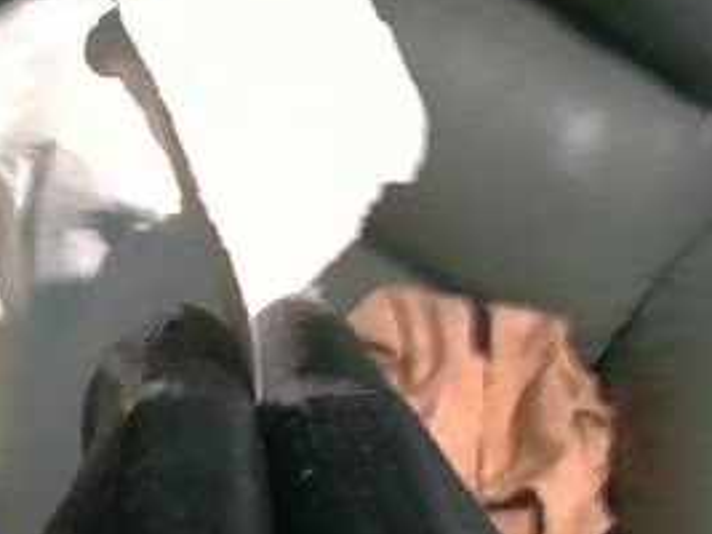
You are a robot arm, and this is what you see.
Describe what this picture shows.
Two black gripper fingers are near a bright white, thin-looking item, with a crumpled peach-orange cloth lying on a grey cushioned surface behind them.
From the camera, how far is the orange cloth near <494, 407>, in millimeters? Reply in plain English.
Somewhere near 767 mm.
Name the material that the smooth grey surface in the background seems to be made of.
Leather or a leather-like material
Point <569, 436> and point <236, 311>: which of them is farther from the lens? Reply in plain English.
Point <569, 436>, by depth.
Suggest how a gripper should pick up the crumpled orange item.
Pinch a raised fold and lift gently
